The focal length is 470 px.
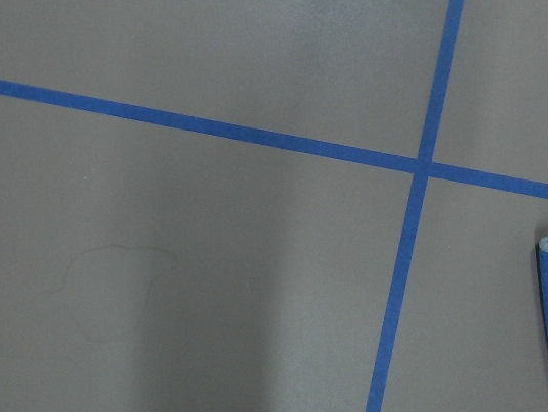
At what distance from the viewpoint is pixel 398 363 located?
0.321 meters

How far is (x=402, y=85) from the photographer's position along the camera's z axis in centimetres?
31.5

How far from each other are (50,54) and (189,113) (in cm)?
10.7

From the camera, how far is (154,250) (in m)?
0.332

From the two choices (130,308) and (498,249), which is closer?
(498,249)

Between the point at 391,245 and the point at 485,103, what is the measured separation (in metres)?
0.114

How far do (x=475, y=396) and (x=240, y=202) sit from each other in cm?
20.8

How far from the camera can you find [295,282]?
1.067ft

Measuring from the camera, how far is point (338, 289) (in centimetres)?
32.3

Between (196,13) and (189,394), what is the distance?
264mm

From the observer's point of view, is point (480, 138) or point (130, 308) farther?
point (130, 308)

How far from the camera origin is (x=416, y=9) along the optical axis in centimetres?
31.3

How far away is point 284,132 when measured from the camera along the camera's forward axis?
1.059 ft

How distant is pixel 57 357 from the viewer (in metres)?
0.340

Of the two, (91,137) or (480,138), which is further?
(91,137)

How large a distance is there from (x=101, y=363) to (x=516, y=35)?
36.4cm

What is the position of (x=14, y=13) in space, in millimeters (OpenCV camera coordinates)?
(-182, -135, 335)

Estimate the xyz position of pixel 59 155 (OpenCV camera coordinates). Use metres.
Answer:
(-0.150, -0.035, 0.335)

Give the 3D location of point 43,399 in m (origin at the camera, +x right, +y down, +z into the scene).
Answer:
(-0.165, 0.138, 0.341)

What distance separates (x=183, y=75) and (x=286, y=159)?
0.301ft

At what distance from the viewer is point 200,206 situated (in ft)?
1.079
